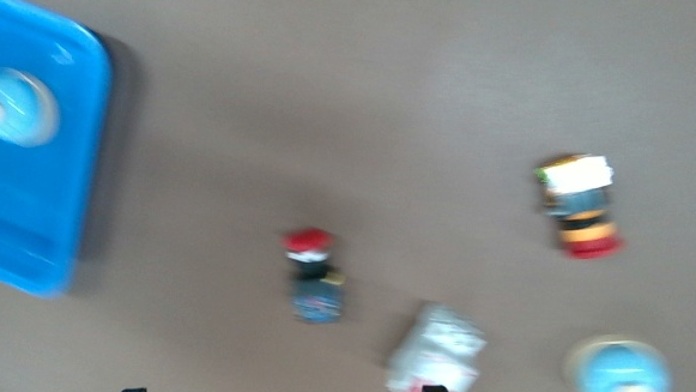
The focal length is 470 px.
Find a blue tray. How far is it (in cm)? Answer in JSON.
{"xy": [7, 203], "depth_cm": 47.0}
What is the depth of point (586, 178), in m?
0.34
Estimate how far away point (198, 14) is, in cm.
38.6
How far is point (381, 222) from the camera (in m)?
0.40
